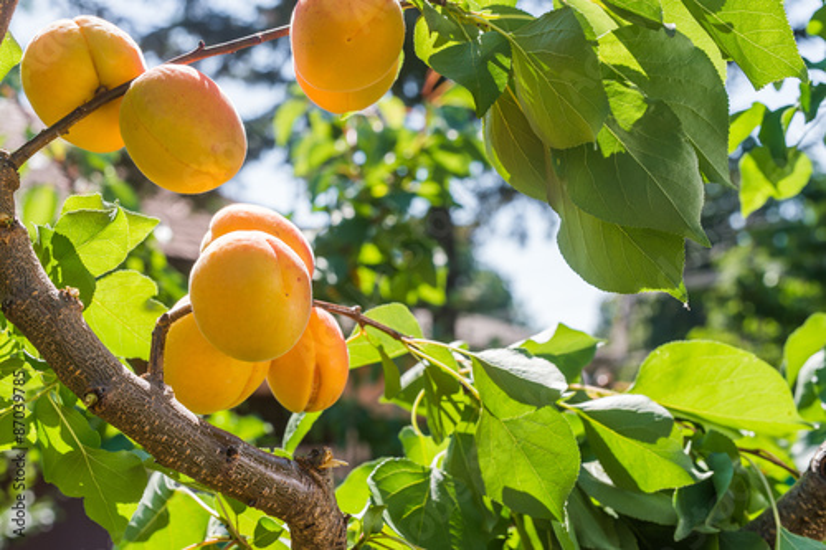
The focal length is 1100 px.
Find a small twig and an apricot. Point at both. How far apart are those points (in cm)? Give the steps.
Small twig: pixel (119, 90), depth ≈ 37.2 cm
Apricot: pixel (80, 76), depth ≈ 37.0 cm
Difference across the image ≈ 1.4 cm
Depth difference = 37.2 - 37.0 = 0.2 cm
Straight-line distance = √(difference across the image² + depth difference²) = √(1.4² + 0.2²) = 1.4 cm
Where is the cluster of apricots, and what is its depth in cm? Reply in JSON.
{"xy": [146, 113], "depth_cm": 35.5}
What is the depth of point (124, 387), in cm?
35.0
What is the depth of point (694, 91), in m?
0.373
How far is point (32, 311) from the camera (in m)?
0.349
